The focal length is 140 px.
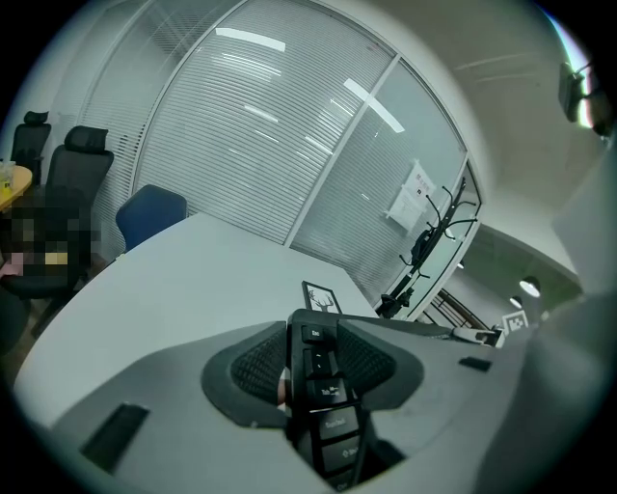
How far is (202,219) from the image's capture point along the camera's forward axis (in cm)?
62.2

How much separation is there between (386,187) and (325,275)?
0.692 metres

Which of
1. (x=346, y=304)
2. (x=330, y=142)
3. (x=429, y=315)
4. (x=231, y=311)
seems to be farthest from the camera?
(x=429, y=315)

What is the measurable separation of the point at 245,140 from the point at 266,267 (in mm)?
637

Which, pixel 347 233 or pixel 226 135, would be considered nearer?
pixel 226 135

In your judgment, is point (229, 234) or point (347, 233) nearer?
point (229, 234)

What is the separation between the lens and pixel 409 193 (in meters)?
0.879

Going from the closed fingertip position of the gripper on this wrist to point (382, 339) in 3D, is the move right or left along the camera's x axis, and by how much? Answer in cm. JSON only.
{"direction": "right", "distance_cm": 3.4}

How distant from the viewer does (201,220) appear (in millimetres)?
605

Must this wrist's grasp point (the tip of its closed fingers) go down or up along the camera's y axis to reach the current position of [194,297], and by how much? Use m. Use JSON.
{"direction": "down", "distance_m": 0.065}

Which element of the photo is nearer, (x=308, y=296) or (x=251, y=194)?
(x=308, y=296)

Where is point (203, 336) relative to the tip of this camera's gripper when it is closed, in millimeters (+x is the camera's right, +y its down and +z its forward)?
(-217, 122, 113)

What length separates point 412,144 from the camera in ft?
2.431

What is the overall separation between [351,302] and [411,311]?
1675 mm

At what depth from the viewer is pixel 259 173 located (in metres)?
0.679

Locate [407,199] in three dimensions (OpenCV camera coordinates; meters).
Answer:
(0.702, -0.351, 0.895)

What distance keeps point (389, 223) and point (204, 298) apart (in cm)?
111.2

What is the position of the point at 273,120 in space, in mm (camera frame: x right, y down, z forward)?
(-181, -643, 575)

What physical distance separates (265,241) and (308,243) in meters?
0.275

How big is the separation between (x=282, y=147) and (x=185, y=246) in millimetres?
633

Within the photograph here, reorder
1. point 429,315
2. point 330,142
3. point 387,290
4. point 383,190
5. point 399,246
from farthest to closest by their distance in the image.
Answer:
point 429,315, point 387,290, point 399,246, point 383,190, point 330,142

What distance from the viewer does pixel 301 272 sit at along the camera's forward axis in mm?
668

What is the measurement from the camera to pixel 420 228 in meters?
1.032

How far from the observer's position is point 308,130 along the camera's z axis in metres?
0.632

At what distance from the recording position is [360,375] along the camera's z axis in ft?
0.242

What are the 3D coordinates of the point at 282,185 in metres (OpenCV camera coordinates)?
(-0.141, -0.333, 0.731)

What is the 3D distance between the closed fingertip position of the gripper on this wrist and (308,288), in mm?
466
